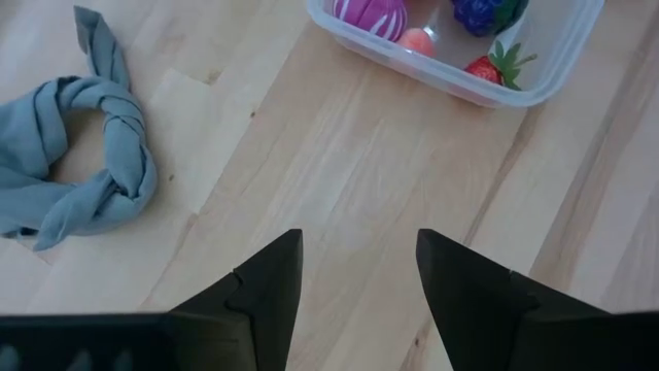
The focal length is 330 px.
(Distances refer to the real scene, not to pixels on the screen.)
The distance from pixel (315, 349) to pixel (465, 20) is 26 cm.
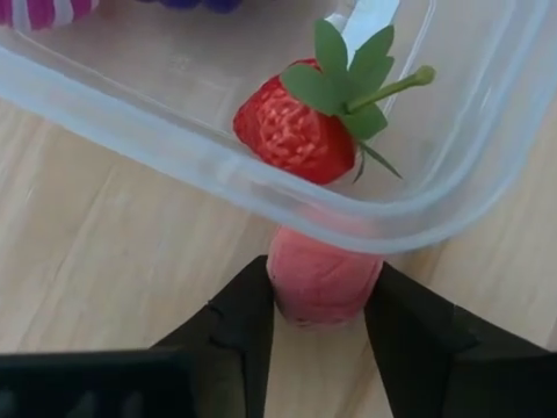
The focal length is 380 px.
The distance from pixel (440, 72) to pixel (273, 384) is 11 cm.
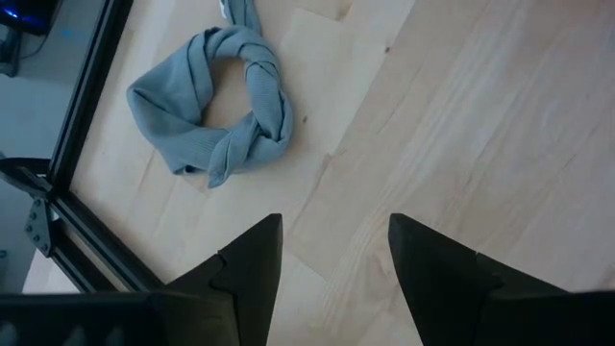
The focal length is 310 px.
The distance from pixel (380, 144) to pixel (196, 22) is 23 cm.
